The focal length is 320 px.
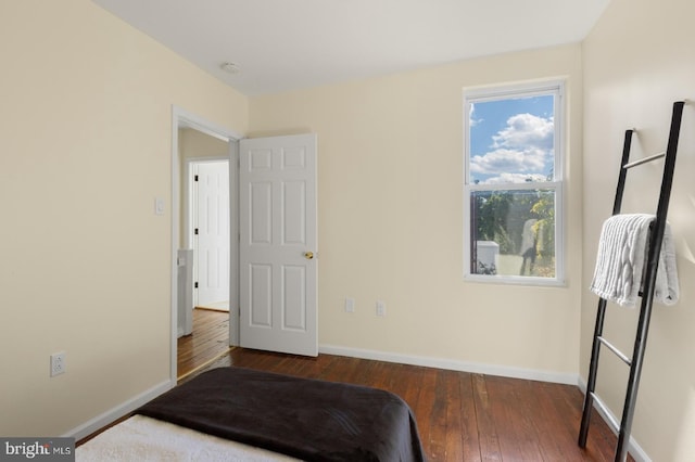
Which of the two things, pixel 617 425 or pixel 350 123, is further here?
pixel 350 123

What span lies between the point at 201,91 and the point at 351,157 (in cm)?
141

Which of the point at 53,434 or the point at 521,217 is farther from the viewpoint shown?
the point at 521,217

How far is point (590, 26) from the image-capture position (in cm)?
220

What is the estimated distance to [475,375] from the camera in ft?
8.59

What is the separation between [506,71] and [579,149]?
83 cm

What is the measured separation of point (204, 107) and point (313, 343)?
232 centimetres

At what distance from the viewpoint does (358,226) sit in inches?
118

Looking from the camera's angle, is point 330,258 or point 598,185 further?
point 330,258

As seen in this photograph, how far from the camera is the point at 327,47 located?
2.44 meters

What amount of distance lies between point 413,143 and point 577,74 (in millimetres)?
1287

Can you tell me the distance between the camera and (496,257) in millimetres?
2697

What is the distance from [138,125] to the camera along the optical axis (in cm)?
221

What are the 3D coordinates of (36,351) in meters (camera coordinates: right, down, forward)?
(-1.61, 0.63, 1.67)

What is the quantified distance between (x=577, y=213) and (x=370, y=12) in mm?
2040

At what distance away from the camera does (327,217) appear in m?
3.10

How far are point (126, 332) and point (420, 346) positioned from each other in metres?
2.24

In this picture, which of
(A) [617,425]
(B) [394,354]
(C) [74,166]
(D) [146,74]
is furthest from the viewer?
(B) [394,354]

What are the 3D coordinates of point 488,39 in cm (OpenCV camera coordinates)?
(103, -140, 235)

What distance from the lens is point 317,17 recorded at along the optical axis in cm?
209

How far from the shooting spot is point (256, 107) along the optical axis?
335 cm

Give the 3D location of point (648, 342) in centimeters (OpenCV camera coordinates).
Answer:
(147, 54, 157)

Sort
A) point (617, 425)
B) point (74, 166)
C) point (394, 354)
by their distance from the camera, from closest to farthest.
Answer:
point (617, 425), point (74, 166), point (394, 354)
